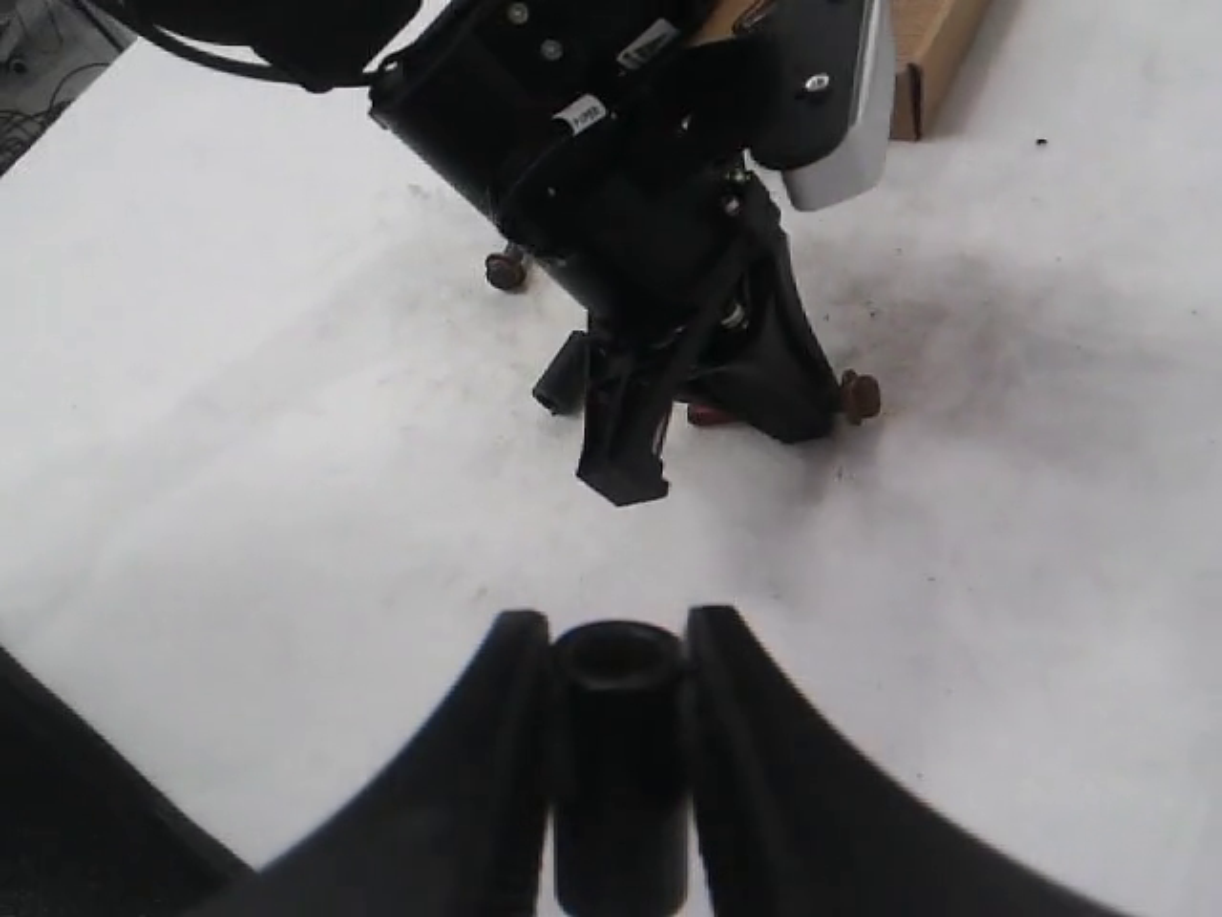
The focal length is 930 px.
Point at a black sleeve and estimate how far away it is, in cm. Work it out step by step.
Position in the image: (615, 767)
Endpoints: (556, 768), (686, 768)
Size in pixels = 686 − 556 = 130 px
Real size ≈ 1.5 cm
Distance = focal length × real size ÷ size in pixels = 930 × 1.5 ÷ 130 = 10.7 cm
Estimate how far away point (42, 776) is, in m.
0.38
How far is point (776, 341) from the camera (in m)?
0.30
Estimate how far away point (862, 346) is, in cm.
36.2
